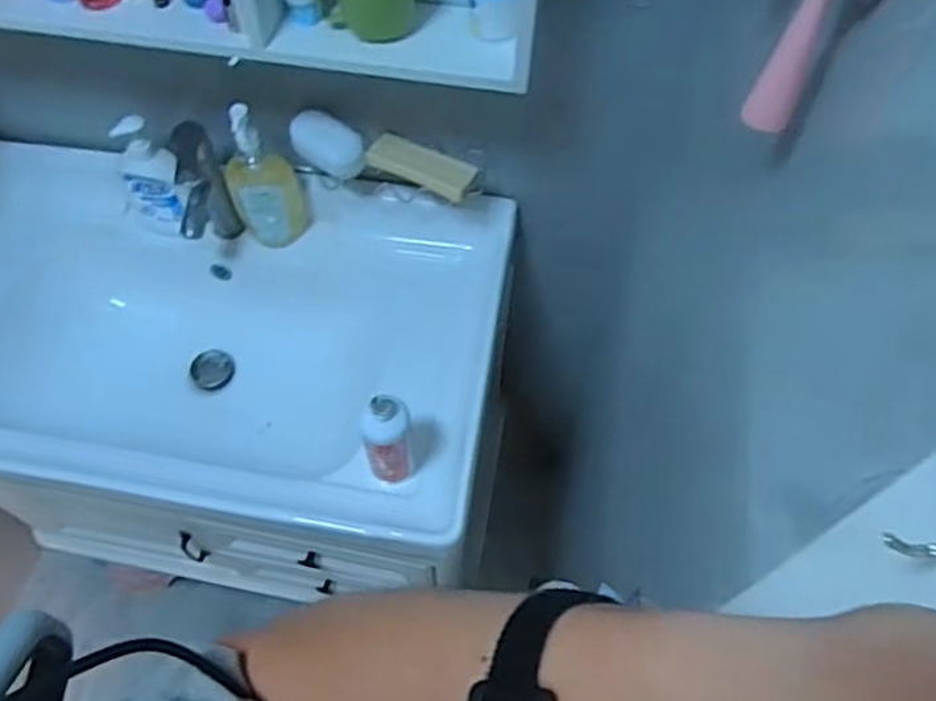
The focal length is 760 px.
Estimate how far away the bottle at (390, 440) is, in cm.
83.5
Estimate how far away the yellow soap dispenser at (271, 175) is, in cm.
100.2
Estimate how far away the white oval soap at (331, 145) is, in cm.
95.4
